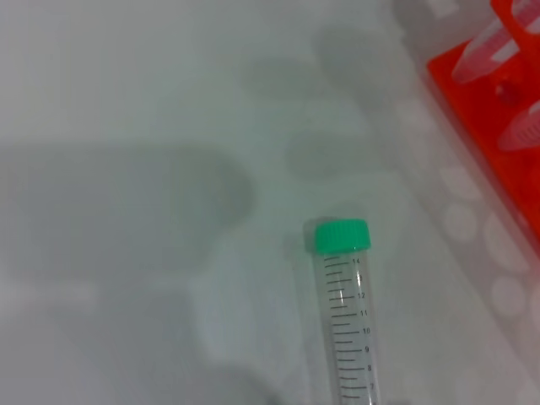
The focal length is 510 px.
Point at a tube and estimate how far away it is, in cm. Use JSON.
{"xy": [348, 321], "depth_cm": 19.5}
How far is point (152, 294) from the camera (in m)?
0.18
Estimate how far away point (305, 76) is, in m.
0.22
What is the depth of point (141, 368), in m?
0.18
